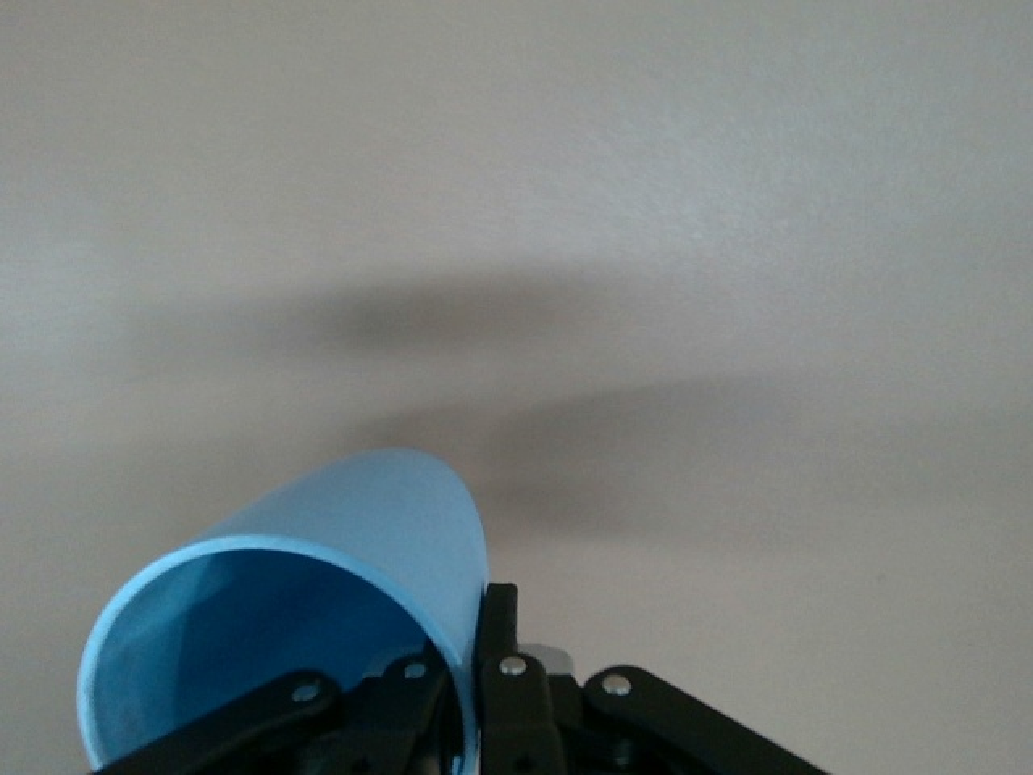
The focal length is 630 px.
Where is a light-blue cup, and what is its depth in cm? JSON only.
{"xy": [357, 564], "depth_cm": 12.1}
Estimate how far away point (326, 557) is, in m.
0.121
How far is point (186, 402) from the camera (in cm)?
28.5
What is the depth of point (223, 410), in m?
0.284
